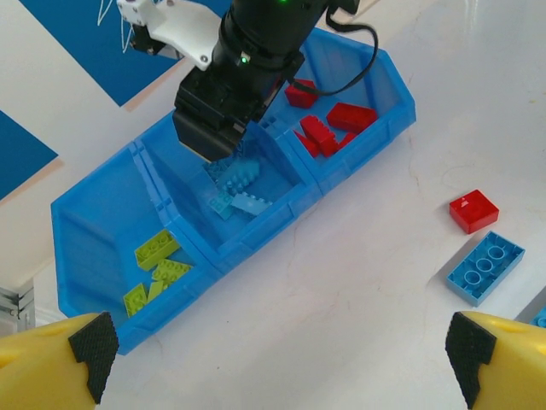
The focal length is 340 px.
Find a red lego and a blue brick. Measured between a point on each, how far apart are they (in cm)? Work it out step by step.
Red lego: at (473, 211), depth ≈ 32.8 cm
Blue brick: at (480, 272), depth ≈ 29.8 cm
Offset in the image plane ≈ 5.6 cm
Depth offset = 32.8 − 29.8 = 3.0 cm
Distance = √(offset in the image plane² + depth offset²) = √(5.6² + 3.0²) = 6.4 cm
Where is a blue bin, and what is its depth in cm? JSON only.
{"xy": [334, 57], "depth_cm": 46.2}
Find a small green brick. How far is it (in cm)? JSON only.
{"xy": [162, 245], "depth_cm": 47.4}
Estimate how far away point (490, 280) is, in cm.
29.5
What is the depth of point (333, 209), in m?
0.42
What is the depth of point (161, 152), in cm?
50.9
